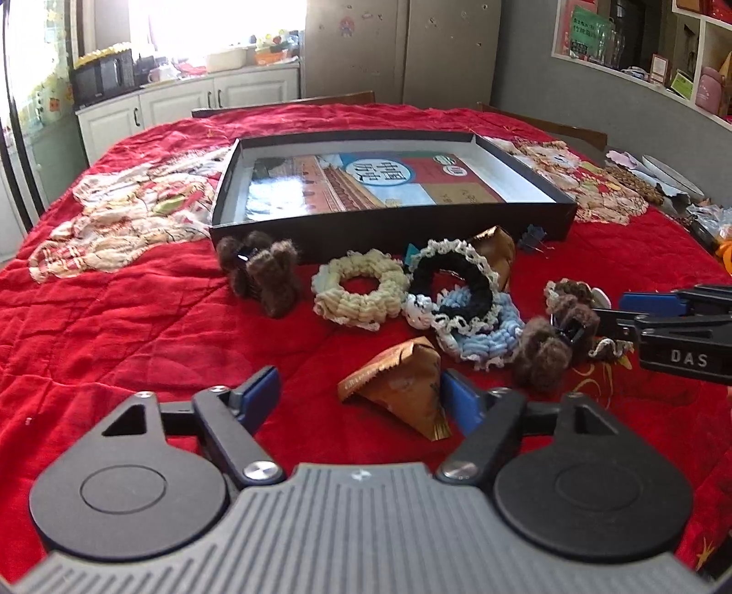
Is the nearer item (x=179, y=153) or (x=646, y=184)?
(x=179, y=153)

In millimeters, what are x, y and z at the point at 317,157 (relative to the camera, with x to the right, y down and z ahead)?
(-54, -162, 390)

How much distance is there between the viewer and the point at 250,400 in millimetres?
106

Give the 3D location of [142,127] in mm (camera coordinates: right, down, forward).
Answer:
(-1226, -909, 1442)

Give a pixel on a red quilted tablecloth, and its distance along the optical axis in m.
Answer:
(115, 329), 0.188 m

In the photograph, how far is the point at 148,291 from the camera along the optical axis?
21.6 cm

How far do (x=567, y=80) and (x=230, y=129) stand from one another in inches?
50.15

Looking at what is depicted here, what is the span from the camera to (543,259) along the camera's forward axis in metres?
0.265

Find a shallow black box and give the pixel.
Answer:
[394,224]

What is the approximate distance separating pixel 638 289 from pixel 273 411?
0.320 metres

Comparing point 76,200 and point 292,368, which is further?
point 76,200

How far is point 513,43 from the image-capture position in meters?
1.187

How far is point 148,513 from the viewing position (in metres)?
0.041

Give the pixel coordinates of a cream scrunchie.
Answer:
(357, 288)

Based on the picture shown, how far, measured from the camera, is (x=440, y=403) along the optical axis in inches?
5.62

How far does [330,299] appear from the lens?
0.192 meters

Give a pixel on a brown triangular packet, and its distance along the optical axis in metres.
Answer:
[403,398], 0.145 metres

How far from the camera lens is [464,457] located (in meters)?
0.065

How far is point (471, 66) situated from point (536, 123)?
749mm

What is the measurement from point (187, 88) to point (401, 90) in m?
1.114

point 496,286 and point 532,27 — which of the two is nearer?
point 496,286
